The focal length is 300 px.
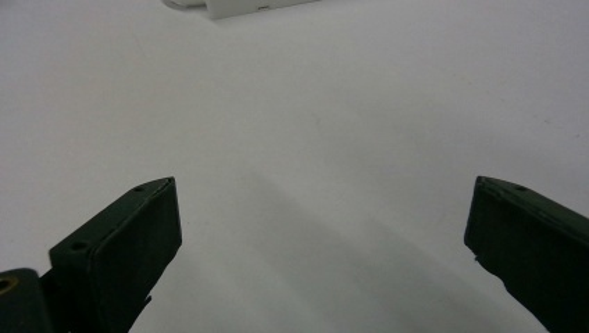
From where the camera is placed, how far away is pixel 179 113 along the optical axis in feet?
0.588

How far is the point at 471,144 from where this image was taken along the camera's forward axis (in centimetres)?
15.5

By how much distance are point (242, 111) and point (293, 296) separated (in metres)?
0.105

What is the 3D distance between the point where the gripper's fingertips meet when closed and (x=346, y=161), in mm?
47

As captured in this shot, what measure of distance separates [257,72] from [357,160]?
88 mm

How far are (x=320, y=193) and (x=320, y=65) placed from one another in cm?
9.0

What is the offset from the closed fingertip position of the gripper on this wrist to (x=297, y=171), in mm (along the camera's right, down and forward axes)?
(-7, -4, 41)

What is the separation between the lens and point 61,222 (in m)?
0.147

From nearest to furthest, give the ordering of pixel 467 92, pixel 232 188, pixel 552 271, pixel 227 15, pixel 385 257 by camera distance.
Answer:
pixel 552 271 → pixel 385 257 → pixel 232 188 → pixel 467 92 → pixel 227 15

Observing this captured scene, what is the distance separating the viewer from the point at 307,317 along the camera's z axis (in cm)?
11.9

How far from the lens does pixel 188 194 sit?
0.150 m

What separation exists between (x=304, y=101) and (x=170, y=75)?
0.092m

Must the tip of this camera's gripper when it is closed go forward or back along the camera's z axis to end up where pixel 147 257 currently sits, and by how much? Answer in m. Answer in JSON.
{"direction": "back", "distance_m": 0.038}

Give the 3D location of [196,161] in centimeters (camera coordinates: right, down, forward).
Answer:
(-5.2, -0.2, 16.0)

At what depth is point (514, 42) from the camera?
7.57 inches

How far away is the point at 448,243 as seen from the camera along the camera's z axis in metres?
0.130

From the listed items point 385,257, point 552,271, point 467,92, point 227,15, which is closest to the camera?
point 552,271

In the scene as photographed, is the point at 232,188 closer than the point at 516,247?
No

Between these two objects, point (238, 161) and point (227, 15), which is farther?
point (227, 15)

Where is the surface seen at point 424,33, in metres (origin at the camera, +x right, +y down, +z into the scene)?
(0.088, -0.089, 0.202)

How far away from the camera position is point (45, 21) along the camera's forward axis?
242 mm

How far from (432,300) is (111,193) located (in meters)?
0.157

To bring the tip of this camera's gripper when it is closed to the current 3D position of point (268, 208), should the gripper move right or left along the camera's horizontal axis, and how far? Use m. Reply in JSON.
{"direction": "left", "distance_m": 0.021}

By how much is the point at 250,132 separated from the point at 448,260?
114mm

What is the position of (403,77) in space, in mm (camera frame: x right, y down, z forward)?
(66, -54, 182)

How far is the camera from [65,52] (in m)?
0.219

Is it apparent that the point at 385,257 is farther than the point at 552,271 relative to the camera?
Yes
